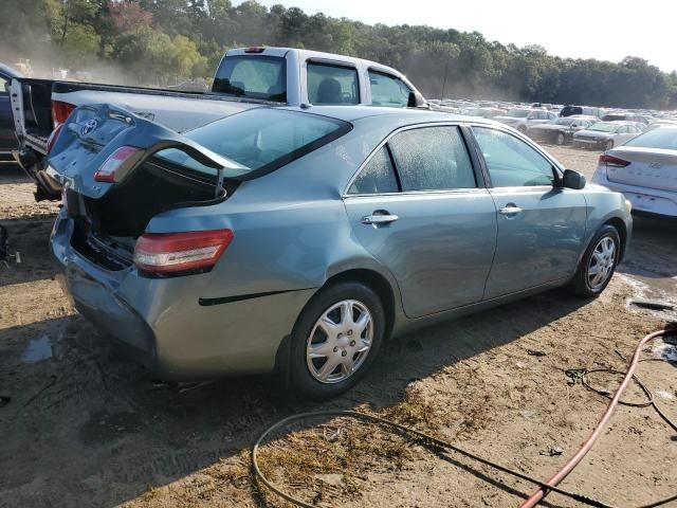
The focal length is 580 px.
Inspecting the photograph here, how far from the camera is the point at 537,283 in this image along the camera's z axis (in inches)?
180

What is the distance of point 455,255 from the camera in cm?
375

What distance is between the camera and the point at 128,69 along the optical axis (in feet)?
163

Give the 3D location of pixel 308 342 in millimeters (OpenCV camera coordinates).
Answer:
(-161, 472, 3123)

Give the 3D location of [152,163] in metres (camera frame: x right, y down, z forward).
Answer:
(-1.06, -0.52, 3.34)

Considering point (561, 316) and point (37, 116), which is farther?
point (37, 116)

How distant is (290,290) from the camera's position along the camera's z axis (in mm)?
2914

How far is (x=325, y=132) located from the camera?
11.3 ft

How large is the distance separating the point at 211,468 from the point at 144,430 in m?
0.46

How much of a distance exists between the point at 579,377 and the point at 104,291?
118 inches

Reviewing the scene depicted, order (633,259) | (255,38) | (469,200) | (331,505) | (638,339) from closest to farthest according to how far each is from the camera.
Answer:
(331,505) < (469,200) < (638,339) < (633,259) < (255,38)

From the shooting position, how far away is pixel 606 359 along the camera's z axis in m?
4.18

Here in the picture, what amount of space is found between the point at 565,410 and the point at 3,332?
11.9 ft

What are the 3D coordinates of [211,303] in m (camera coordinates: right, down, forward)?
(-0.59, 0.23, 2.71)

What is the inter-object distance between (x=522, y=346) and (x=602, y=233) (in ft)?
5.02

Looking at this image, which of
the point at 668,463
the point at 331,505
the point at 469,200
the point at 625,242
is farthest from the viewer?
the point at 625,242

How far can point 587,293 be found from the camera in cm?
526

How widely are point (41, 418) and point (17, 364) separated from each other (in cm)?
67

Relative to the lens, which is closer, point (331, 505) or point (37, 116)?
point (331, 505)

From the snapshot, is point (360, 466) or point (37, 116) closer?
point (360, 466)

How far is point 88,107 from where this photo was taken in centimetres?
351

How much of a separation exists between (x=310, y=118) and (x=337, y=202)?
83 cm

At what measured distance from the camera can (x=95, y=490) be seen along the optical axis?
2.52 m
